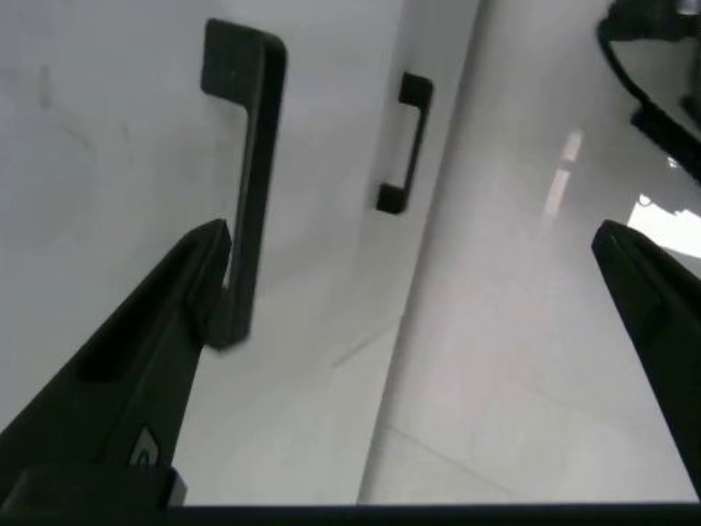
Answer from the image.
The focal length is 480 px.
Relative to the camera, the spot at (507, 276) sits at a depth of 0.503 m.
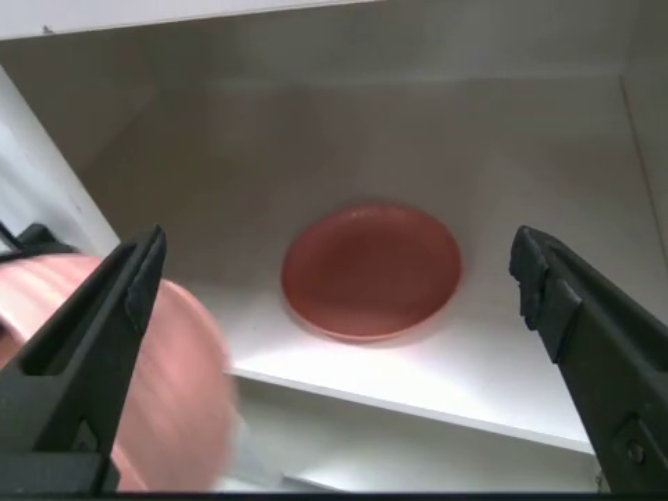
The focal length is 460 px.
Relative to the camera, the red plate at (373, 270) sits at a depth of 0.396 m.
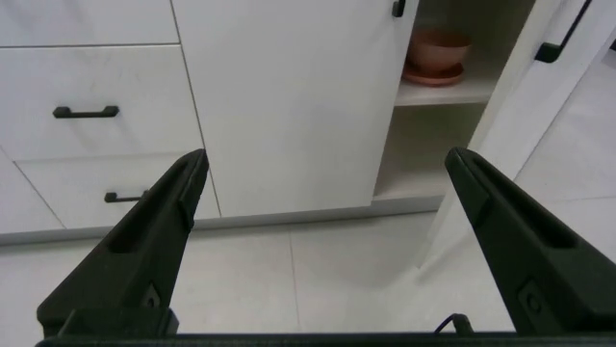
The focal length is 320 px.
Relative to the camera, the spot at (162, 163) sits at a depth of 0.637 m.
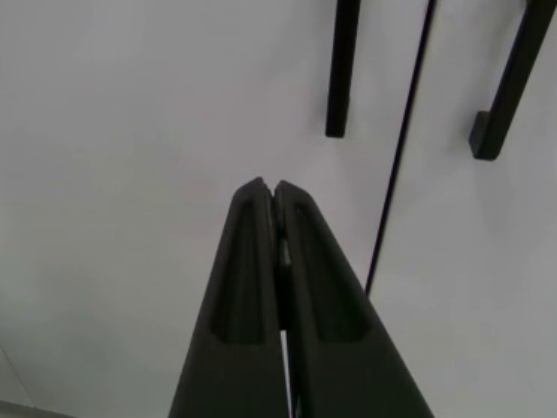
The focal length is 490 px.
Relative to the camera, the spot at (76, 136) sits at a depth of 0.312 m.
